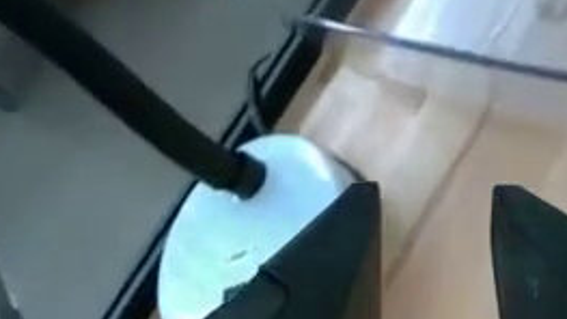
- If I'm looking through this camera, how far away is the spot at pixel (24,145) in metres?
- 2.77 metres
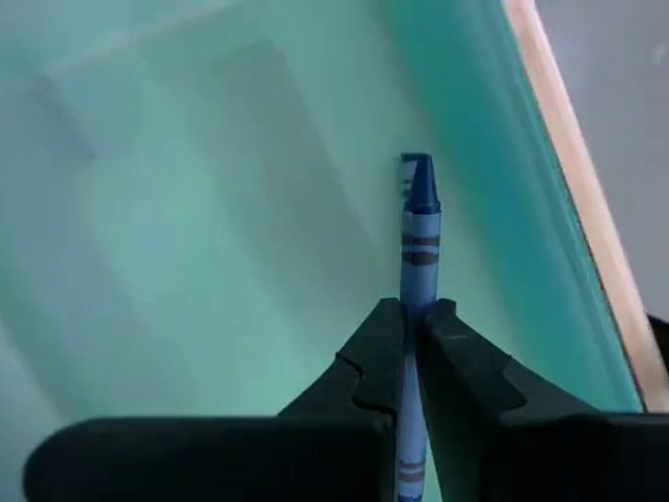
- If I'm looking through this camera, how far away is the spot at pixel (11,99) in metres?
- 0.16 metres
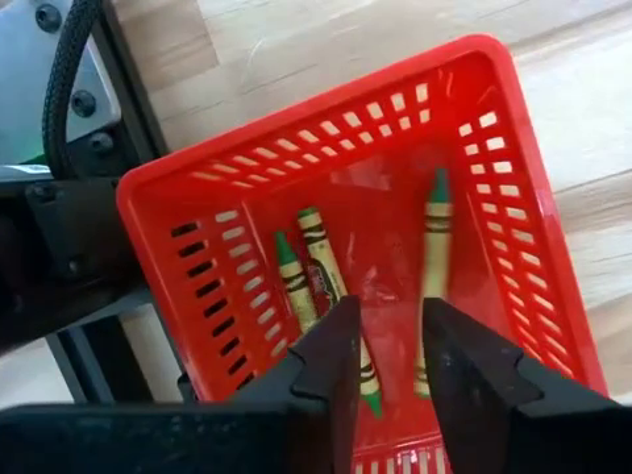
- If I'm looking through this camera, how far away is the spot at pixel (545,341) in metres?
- 0.13 metres
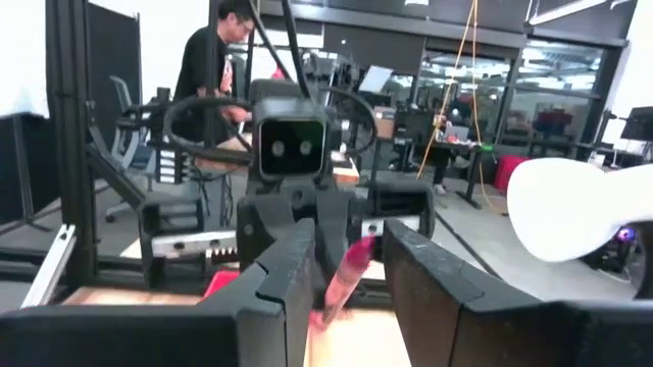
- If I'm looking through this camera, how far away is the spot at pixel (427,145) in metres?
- 3.96 metres
